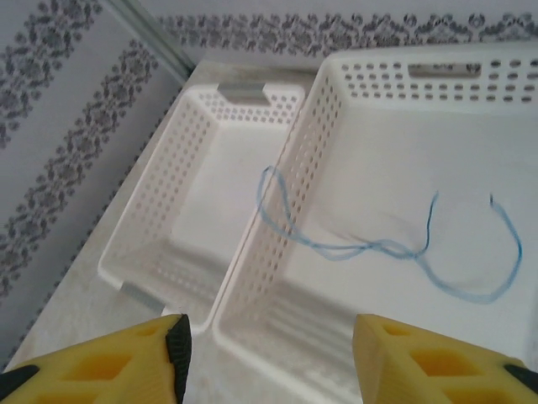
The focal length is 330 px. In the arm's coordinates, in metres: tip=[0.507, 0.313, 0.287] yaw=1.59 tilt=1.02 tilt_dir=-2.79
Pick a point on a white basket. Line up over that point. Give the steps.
White basket: pixel (176, 237)
Where the gripper would land: (403, 363)
Offset right in the picture: about -0.293 m
Offset up in the picture: about 0.179 m
Picture right, in the arm's axes = (cos(yaw), sin(yaw)) = (cos(1.59), sin(1.59)) = (-0.019, 1.000)
Picture up, in the arm's axes = (-sin(yaw), cos(yaw)) = (-1.000, -0.019)
Move = offset right * picture right + offset up * picture up = -0.293 * (-0.019, 1.000) + 0.179 * (-1.000, -0.019) = (-0.173, -0.296) m
Goal = tip + move = (0.507, 0.313) + (-0.173, -0.296) = (0.334, 0.017) m
Length of the move = sqrt((-0.173)^2 + (-0.296)^2) = 0.343 m
Lined up to begin with (within 0.02 m)? 0.343 >= 0.02, so no
